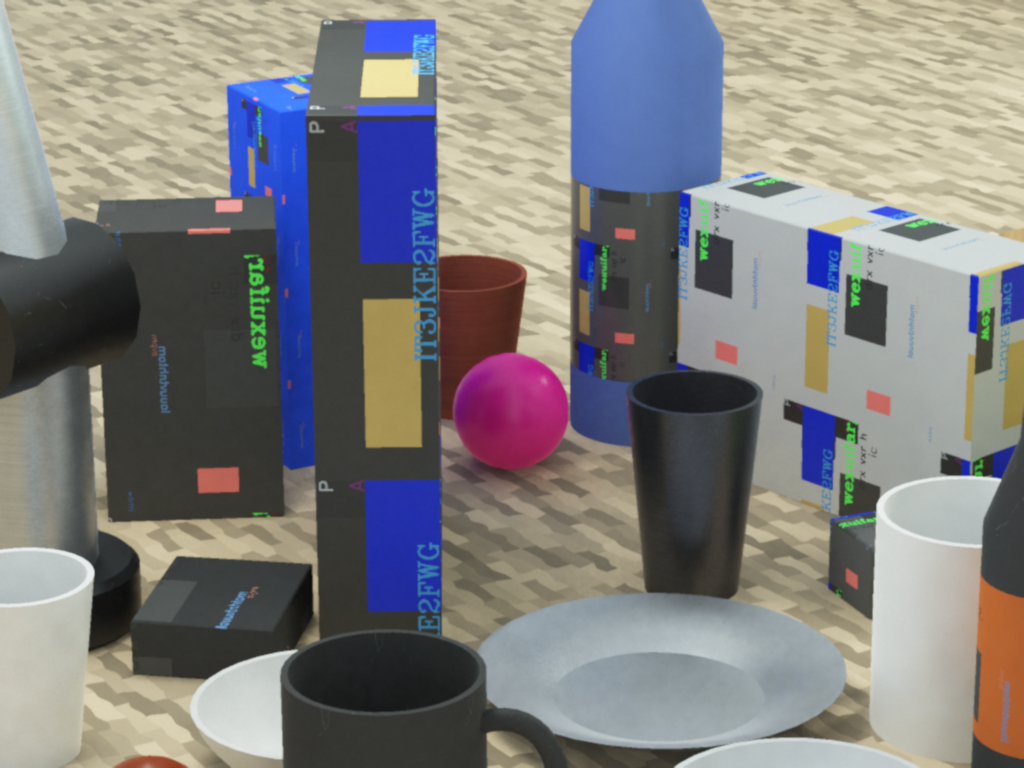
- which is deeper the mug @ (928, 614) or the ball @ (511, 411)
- Given the mug @ (928, 614) and the ball @ (511, 411), the farther one from the lens is the ball.
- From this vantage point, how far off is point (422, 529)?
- From the lens, point (422, 529) is about 154 centimeters away.
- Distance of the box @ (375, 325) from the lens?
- The camera sees the box @ (375, 325) at a depth of 151 centimeters.
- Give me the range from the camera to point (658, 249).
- Point (658, 249) sits 181 centimeters from the camera.
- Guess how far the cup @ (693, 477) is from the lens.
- The range from the camera to the cup @ (693, 477) is 160 centimeters.
